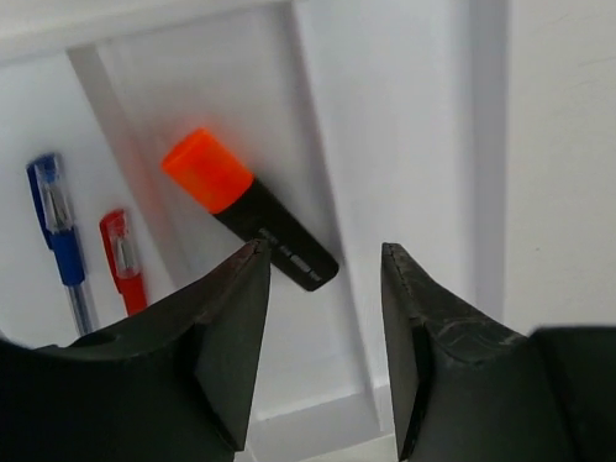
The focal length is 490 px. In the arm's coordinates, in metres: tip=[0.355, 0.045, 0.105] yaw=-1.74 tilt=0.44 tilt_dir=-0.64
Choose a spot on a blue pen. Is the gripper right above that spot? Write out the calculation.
Blue pen: pixel (45, 169)
Where the gripper would land: (291, 142)
Gap right in the image ≈ -0.107 m
Gap up in the image ≈ -0.001 m
Image right, in the arm's axes = (cos(yaw), sin(yaw)) = (cos(-1.74), sin(-1.74)) = (-0.168, -0.986)
Image up, in the arm's axes = (-sin(yaw), cos(yaw)) = (0.986, -0.168)
Move = gap right × image right + gap up × image up = -0.107 × (-0.168, -0.986) + (-0.001) × (0.986, -0.168) = (0.017, 0.106) m
Target = tip + move = (0.355, 0.045) + (0.017, 0.106) = (0.372, 0.151) m
Length of the move = √(0.017² + 0.106²) = 0.107 m
Lined up (within 0.02 m)? 0.107 ≥ 0.02, so no
